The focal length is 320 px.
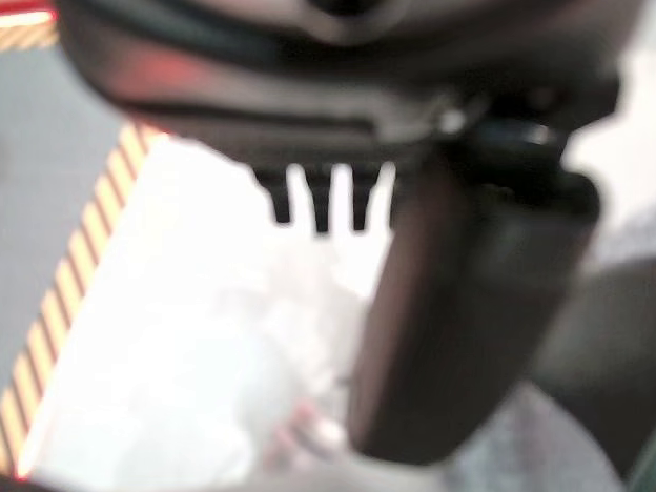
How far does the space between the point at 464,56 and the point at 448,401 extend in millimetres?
60

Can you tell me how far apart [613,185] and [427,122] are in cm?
59.1

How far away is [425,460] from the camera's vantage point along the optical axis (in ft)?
0.258

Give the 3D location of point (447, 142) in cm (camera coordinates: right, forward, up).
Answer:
(1.9, 5.1, 1.7)

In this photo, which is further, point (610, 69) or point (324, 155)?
point (324, 155)

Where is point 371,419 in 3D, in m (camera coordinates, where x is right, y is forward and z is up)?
(0.011, 0.077, -0.044)

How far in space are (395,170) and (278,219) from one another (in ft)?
0.338

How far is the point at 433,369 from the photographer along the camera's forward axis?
60 mm

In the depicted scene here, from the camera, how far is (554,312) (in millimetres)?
49

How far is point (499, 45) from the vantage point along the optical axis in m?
0.036

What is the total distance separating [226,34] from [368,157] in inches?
1.26

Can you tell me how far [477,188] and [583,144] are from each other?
60.2cm

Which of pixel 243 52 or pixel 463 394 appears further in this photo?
pixel 463 394

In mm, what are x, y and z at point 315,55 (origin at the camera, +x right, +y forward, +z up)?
(-1, 39, 23)

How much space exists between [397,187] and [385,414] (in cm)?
5.5

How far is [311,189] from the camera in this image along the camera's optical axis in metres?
0.140

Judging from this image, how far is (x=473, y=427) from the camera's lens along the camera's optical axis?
0.065 meters

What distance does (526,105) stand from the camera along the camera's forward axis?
4.3cm

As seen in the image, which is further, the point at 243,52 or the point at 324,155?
the point at 324,155

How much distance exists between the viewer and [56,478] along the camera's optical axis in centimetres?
48.4

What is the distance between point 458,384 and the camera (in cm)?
5.8
